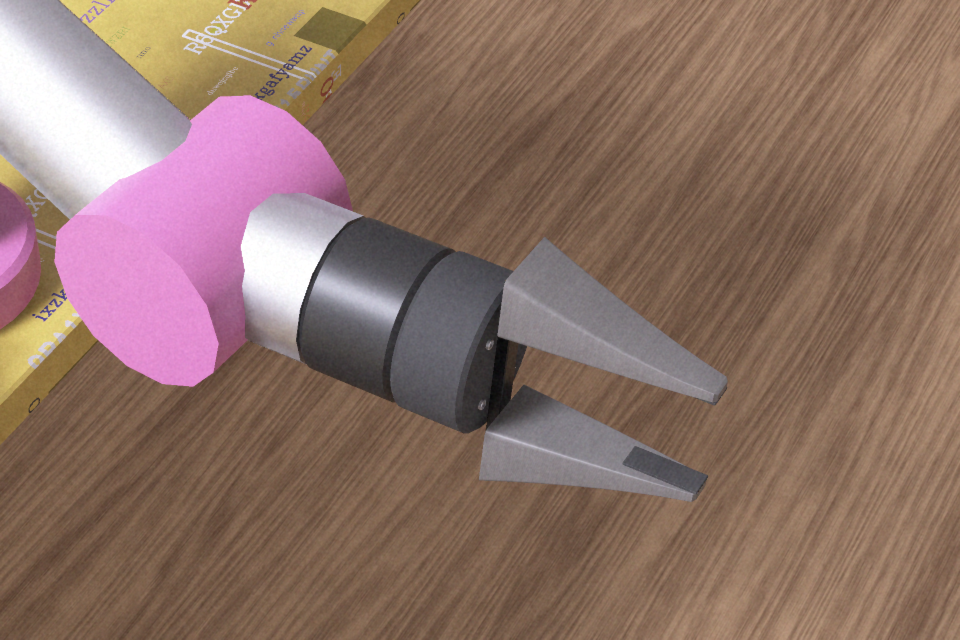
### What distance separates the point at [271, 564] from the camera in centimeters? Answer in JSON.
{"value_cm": 206.2}

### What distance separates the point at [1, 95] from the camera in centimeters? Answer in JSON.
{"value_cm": 101.3}

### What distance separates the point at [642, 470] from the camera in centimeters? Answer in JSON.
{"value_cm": 96.3}

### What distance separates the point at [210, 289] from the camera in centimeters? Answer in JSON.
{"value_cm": 96.4}

